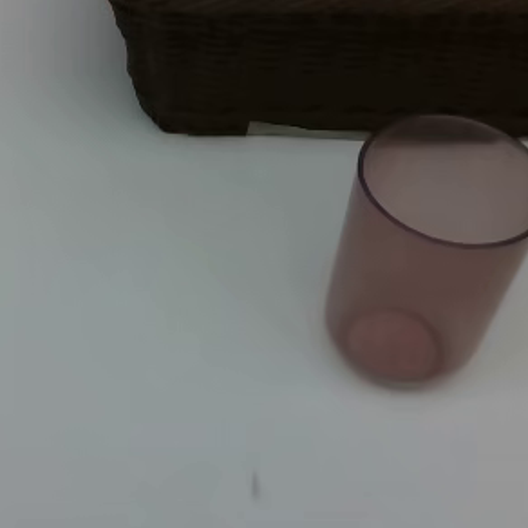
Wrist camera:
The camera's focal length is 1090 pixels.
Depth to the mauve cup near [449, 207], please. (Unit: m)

0.425 m

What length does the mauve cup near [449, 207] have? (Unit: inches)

4.1 in

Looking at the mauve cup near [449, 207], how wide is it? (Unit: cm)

6.2 cm

